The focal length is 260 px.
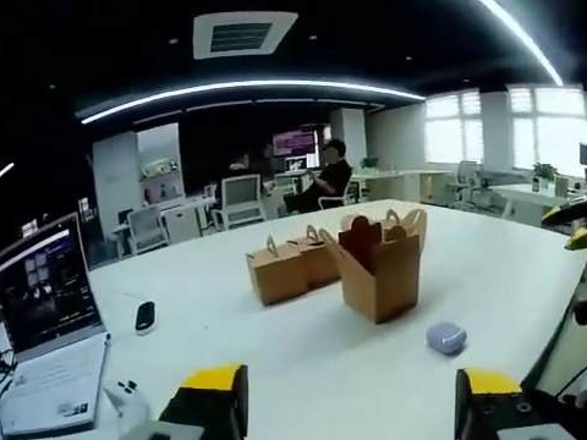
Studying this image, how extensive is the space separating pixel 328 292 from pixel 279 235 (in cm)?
51.0

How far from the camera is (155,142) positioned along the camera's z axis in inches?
139.31

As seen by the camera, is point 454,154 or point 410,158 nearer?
point 454,154

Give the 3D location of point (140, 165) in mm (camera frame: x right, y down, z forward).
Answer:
(-2406, -892, 3438)

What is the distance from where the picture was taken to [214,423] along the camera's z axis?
6.1cm

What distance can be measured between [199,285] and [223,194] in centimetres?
213.4

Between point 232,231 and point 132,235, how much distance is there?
94.49 inches

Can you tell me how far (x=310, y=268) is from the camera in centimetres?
51.3

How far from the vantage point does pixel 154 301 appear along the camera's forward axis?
556 millimetres

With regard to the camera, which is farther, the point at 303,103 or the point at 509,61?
the point at 303,103

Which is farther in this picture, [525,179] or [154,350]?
[525,179]

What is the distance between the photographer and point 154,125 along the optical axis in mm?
4093

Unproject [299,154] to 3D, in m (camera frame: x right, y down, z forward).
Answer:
(0.052, -0.875, 3.398)

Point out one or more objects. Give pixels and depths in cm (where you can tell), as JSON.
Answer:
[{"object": "person", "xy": [327, 177], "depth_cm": 272.6}, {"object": "white table", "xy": [338, 416], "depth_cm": 21.0}, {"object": "open laptop", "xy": [51, 306]}, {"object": "black mouse", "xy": [144, 315], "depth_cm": 46.1}]

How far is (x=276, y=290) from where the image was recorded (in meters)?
0.478

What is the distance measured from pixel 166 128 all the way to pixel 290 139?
2053mm

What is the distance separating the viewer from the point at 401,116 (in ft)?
17.835

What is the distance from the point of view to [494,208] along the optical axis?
11.368 feet
